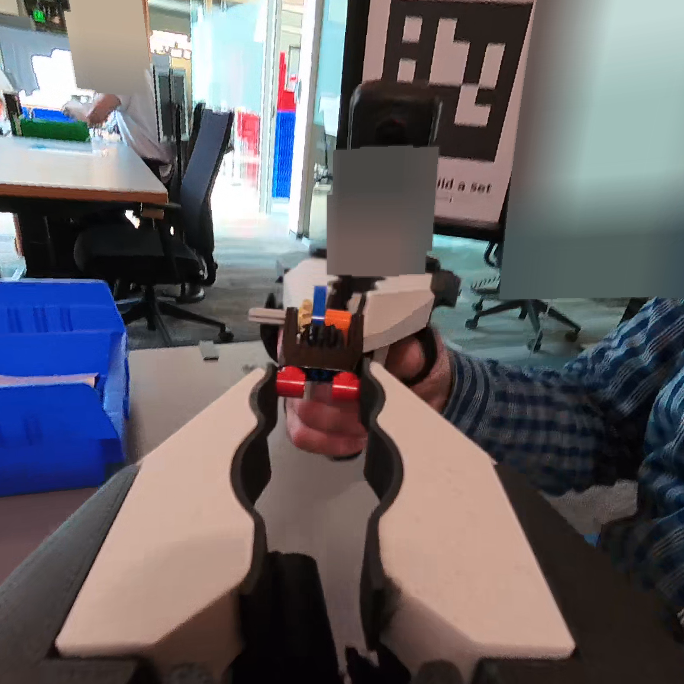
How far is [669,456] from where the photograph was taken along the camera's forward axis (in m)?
0.339

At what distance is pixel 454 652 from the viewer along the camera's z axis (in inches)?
2.28

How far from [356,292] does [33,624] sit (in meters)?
0.193

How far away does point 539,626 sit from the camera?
6.1 centimetres

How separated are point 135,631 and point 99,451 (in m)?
0.326

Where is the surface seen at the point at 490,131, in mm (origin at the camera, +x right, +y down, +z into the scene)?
(173, -240, 627)

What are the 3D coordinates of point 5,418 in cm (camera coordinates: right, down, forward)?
(-22.5, 5.3, 30.1)

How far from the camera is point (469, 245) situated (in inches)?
188.66

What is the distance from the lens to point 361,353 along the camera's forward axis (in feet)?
0.461

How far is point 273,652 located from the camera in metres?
0.234

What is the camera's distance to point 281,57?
486.9 centimetres

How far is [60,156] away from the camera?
1.895 meters

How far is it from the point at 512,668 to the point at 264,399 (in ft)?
0.271

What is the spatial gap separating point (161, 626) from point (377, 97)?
0.843 ft

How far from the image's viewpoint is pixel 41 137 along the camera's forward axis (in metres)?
2.350

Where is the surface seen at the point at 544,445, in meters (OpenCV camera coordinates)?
(0.162, 0.088, 0.387)
